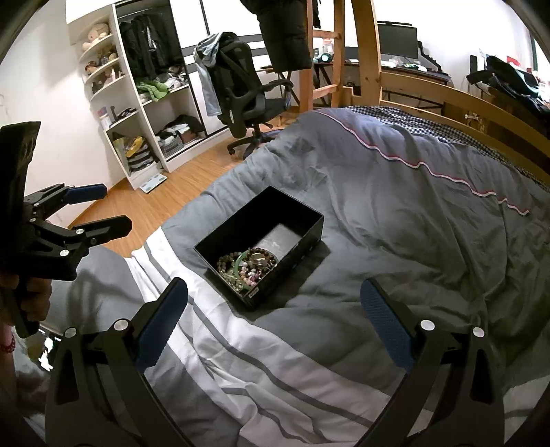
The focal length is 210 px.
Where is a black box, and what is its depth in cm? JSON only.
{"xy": [275, 222], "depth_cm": 39.6}
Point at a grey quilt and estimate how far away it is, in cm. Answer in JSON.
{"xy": [451, 230], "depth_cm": 27.7}
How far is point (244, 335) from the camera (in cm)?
23.3
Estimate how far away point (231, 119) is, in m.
1.420
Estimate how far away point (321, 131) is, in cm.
44.8
